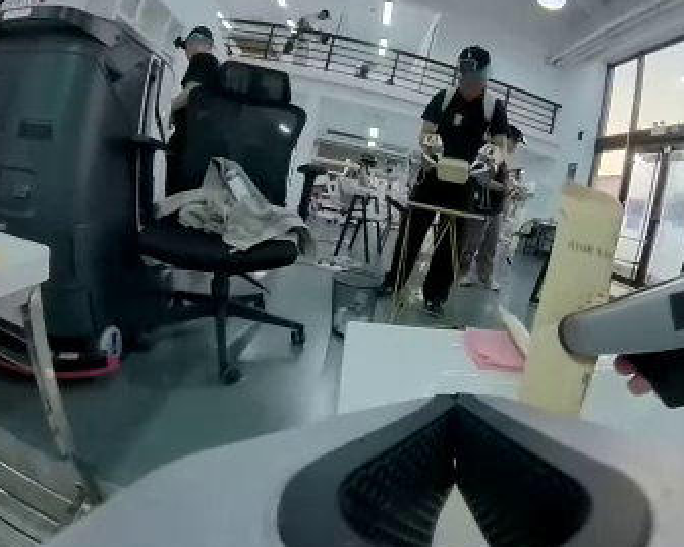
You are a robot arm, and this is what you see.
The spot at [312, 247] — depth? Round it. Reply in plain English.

From the viewpoint of this photo, the spot at [312, 247] is 121 cm away.

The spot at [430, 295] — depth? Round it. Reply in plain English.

From the viewpoint of this photo, the spot at [430, 295] is 193 cm away.

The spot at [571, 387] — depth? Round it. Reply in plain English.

From the viewpoint of this photo, the spot at [571, 387] is 14 cm away.

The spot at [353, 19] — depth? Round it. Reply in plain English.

From the viewpoint of this photo, the spot at [353, 19] is 521 cm away.

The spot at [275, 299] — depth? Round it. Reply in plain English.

From the viewpoint of this photo, the spot at [275, 299] is 181 cm away.

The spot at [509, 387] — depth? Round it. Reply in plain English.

From the viewpoint of this photo, the spot at [509, 387] is 34 cm away.

